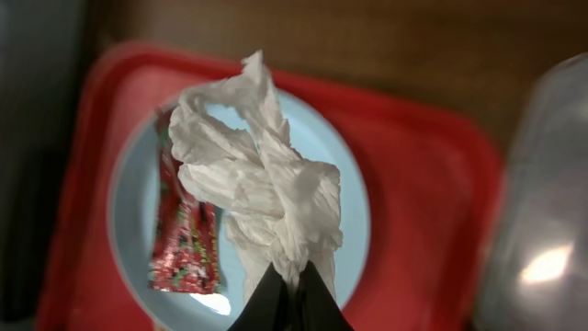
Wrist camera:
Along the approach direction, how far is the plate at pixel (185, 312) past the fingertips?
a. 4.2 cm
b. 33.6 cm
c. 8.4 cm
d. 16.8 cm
c.
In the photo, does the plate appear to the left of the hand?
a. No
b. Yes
b.
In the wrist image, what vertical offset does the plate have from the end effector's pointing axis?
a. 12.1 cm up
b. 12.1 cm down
b.
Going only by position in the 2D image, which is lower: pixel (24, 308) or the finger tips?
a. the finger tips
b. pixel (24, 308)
b.
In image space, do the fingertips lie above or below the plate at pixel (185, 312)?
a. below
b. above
b.
